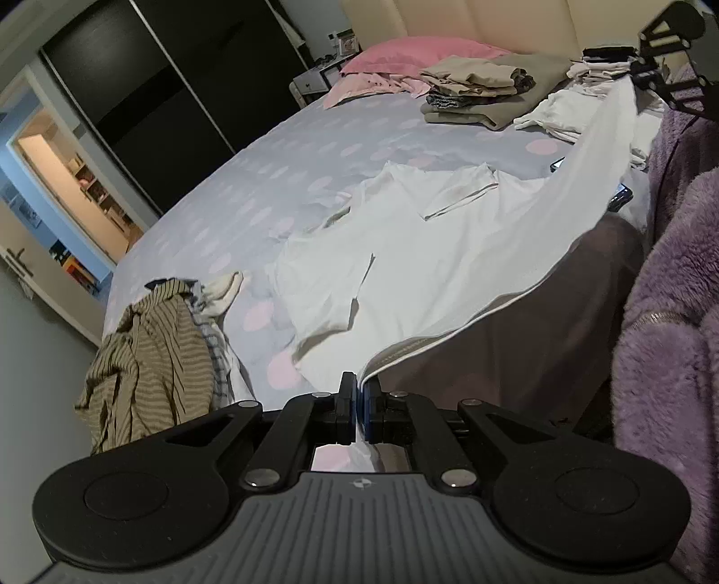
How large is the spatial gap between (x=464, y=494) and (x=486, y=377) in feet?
1.043

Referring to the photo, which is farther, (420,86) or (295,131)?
(295,131)

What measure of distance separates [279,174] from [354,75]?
27.99 inches

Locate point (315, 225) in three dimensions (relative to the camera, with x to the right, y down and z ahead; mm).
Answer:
(-98, -157, 686)

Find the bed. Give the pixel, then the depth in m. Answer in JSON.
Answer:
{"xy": [270, 180], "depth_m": 1.042}

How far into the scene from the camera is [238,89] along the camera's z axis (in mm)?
2112

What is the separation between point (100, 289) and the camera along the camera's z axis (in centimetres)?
300.3

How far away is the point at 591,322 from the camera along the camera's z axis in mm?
340

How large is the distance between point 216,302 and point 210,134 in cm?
219.6

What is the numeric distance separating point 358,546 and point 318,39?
291.3cm

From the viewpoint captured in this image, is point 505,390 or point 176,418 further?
point 176,418

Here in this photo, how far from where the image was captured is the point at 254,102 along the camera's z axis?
2.232 m

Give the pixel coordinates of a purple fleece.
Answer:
[674, 315]

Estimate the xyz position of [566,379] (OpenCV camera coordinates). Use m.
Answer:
(0.231, 0.089, 0.321)

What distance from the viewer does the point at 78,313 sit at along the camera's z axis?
5.415ft

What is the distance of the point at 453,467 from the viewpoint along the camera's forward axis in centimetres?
6.3

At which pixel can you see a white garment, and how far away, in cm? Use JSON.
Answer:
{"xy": [405, 252], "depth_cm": 51.7}

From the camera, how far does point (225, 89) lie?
6.761 feet

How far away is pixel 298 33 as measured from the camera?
6.884 ft

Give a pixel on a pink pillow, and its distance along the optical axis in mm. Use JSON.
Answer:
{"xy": [405, 54], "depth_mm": 1041}

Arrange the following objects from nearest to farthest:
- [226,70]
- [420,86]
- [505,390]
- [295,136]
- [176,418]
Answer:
1. [505,390]
2. [176,418]
3. [420,86]
4. [295,136]
5. [226,70]
